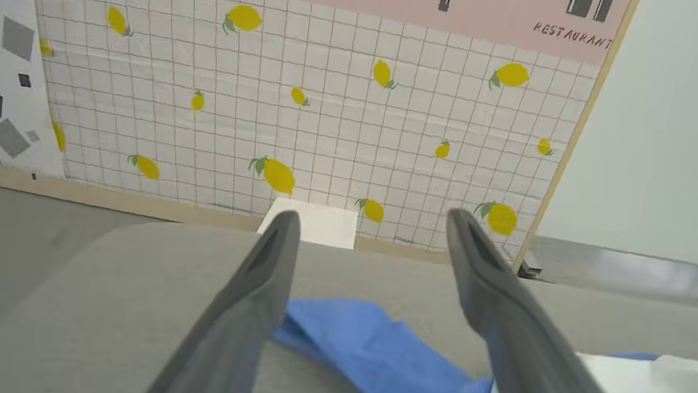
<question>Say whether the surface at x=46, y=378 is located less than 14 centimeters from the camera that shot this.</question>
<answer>No</answer>
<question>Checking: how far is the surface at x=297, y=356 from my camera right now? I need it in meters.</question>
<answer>0.307 meters</answer>
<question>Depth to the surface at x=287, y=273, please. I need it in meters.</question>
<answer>0.096 meters</answer>
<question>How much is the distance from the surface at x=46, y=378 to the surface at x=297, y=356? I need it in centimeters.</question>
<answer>18.0 centimeters</answer>
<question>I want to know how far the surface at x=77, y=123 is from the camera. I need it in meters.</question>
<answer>0.907 meters</answer>
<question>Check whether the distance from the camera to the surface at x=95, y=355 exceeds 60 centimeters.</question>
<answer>No</answer>
